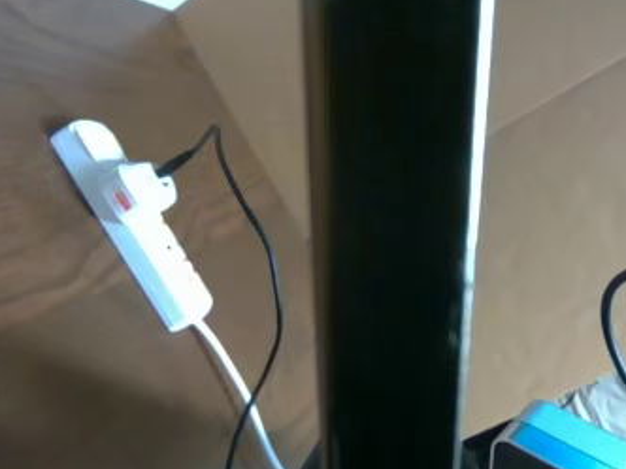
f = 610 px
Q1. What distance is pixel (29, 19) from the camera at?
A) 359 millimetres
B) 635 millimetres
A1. B) 635 millimetres

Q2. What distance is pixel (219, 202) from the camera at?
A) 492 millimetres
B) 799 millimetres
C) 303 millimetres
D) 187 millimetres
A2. B) 799 millimetres

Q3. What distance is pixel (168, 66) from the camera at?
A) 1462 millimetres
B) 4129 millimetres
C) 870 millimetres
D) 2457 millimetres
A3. C) 870 millimetres

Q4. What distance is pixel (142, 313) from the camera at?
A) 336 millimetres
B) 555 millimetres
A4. B) 555 millimetres

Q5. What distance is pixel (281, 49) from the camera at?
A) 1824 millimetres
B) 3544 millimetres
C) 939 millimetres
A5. C) 939 millimetres

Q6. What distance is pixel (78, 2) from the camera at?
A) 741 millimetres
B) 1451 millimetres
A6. A) 741 millimetres

